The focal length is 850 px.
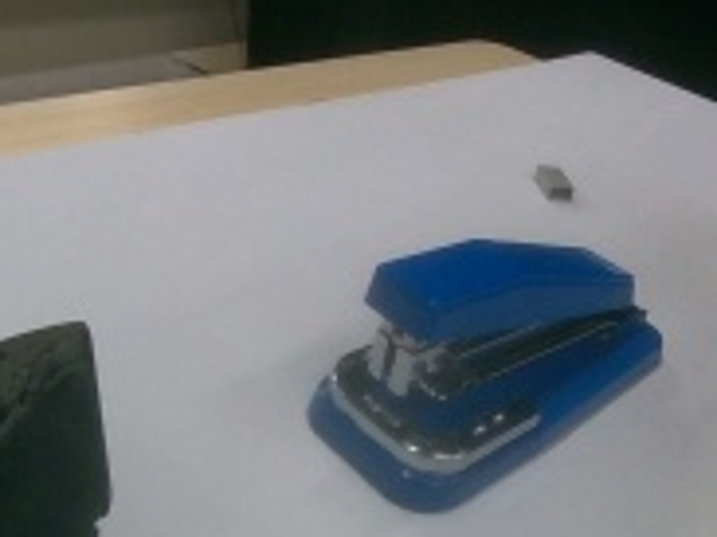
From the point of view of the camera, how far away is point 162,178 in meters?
0.381

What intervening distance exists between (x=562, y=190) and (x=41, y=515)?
1.225 feet

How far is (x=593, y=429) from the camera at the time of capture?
27.3 centimetres

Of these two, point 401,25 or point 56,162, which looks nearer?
point 56,162

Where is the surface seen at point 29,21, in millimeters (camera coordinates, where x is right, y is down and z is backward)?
(-580, -438, -1569)

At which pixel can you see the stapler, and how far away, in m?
(491, 366), 0.252 m

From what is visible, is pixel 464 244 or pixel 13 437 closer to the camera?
pixel 13 437

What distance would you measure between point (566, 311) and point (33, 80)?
155.1 cm

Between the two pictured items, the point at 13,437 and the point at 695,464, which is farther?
the point at 695,464

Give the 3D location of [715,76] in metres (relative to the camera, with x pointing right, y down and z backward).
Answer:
(0.405, -0.218, -0.943)

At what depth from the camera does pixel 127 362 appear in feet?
0.891

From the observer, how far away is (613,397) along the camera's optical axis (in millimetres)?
286

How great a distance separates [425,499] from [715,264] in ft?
0.743

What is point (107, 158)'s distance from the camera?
0.390m

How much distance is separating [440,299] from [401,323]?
0.012 meters

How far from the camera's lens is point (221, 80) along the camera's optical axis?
55.8 centimetres

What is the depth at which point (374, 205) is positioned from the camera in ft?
1.277

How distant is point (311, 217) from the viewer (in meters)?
0.371
